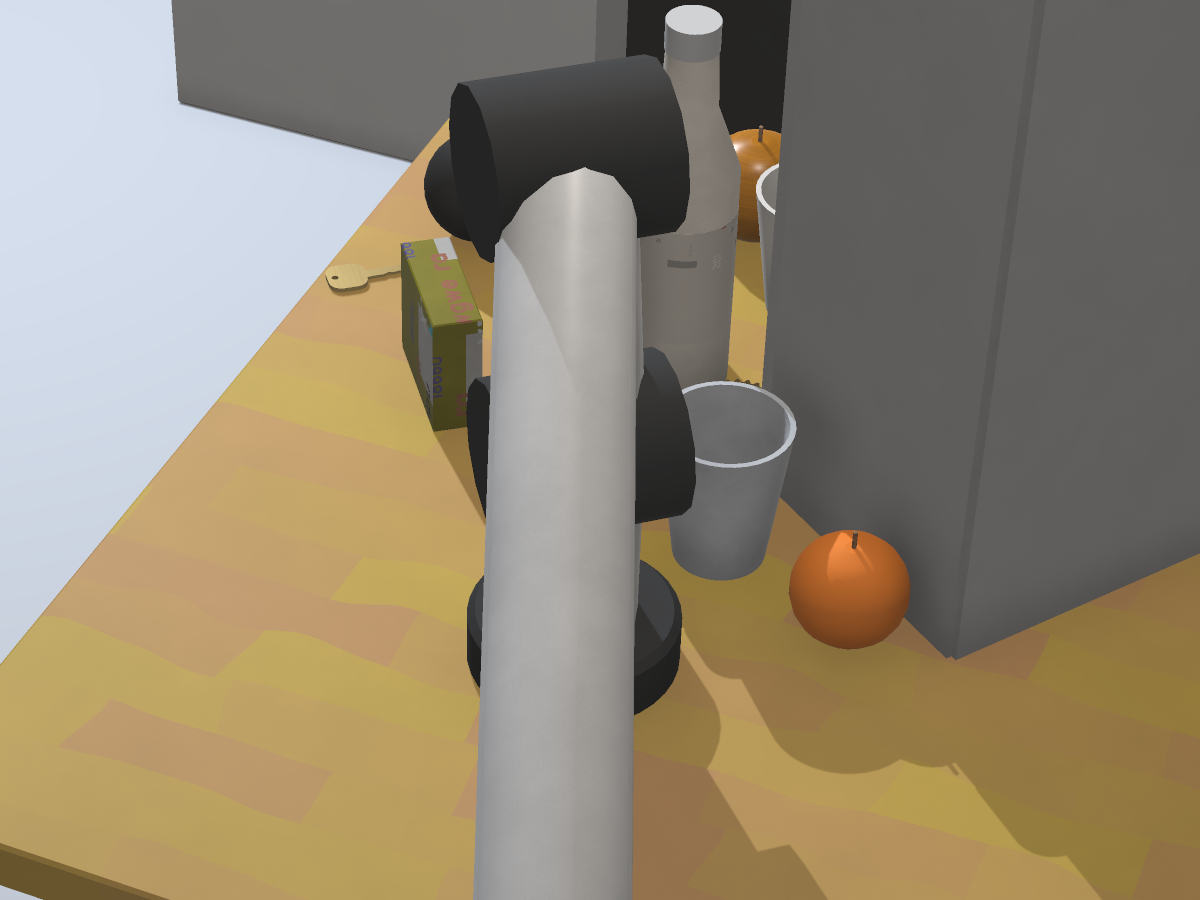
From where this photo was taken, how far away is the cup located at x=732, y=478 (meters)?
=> About 1.57 meters
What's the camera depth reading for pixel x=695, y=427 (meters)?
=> About 1.63 meters
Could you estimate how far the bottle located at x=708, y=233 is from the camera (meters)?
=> About 1.68 meters
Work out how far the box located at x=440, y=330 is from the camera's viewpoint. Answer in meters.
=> About 1.68 meters
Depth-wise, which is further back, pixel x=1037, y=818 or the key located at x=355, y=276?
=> The key located at x=355, y=276
